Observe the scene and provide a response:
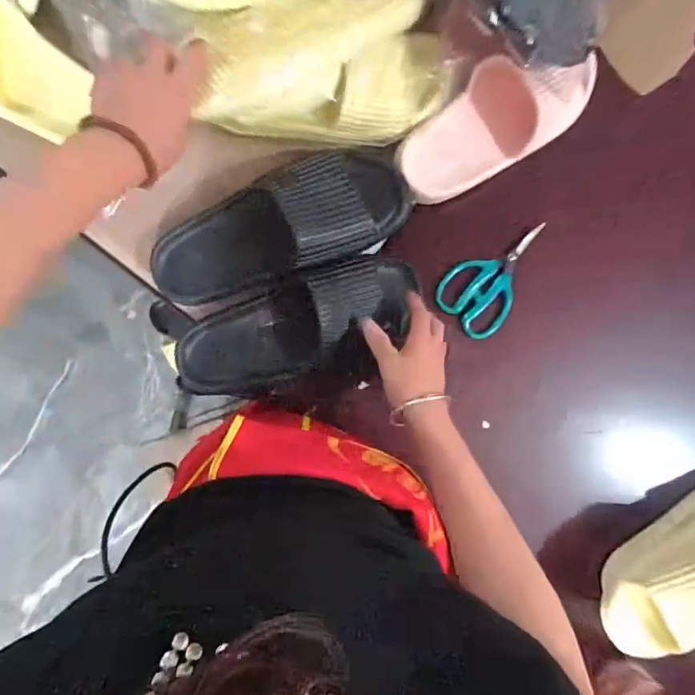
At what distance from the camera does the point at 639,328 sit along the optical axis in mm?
988

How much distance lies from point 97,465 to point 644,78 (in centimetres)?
136.4

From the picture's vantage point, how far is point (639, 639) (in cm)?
46.9

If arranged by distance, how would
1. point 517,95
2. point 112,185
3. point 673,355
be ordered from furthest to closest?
point 673,355
point 517,95
point 112,185

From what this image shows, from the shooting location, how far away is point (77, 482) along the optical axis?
45.88 inches

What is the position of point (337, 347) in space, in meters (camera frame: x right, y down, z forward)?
(-0.011, 0.000, 0.514)

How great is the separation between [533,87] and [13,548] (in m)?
1.412

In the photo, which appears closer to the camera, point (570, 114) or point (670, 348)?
point (570, 114)

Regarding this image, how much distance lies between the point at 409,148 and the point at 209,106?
20.8 cm

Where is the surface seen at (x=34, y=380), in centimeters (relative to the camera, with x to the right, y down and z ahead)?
(-84.3, 8.9, 120.8)

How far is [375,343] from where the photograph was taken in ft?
1.422

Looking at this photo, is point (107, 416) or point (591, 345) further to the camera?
point (107, 416)

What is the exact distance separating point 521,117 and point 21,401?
133.3 cm

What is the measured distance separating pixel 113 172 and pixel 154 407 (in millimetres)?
987

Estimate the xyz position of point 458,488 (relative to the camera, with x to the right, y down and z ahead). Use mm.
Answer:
(90, 115, 364)

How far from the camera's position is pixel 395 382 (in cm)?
41.4

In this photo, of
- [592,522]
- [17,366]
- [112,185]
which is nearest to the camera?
[112,185]

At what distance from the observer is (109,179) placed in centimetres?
33.5

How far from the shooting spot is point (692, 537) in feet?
1.600

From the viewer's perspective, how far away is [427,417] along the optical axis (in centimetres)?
38.5

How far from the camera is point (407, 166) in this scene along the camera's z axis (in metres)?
0.474

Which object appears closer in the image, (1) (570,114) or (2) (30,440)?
(1) (570,114)

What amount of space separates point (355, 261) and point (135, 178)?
0.220 meters
